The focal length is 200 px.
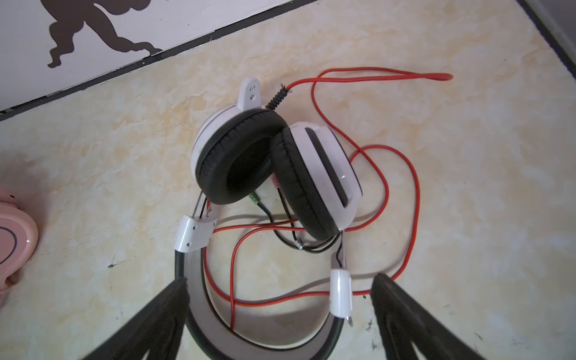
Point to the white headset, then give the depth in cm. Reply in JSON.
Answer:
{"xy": [324, 162], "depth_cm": 14.4}

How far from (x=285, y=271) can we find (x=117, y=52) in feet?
1.462

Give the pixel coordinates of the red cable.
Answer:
(439, 76)

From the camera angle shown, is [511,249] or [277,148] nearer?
[277,148]

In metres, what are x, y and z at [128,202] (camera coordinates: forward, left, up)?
(0.283, 0.212, -0.042)

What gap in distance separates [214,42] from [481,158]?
384mm

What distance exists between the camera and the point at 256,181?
0.225 meters

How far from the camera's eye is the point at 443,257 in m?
0.196

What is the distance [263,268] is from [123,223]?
204 millimetres

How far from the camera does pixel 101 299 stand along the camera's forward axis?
254 mm

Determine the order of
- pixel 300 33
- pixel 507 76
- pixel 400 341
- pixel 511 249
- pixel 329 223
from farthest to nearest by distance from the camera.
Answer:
pixel 300 33 → pixel 507 76 → pixel 511 249 → pixel 329 223 → pixel 400 341

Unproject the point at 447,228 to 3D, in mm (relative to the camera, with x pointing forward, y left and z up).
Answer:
(201, -168, -54)

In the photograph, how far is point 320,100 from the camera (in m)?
0.264

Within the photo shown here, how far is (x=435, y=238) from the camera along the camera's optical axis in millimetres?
201

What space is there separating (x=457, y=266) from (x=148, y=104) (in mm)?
439

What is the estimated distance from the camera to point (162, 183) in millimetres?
280

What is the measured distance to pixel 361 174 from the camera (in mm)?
231

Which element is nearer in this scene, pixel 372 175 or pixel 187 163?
pixel 372 175

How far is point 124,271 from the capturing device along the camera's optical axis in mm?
258
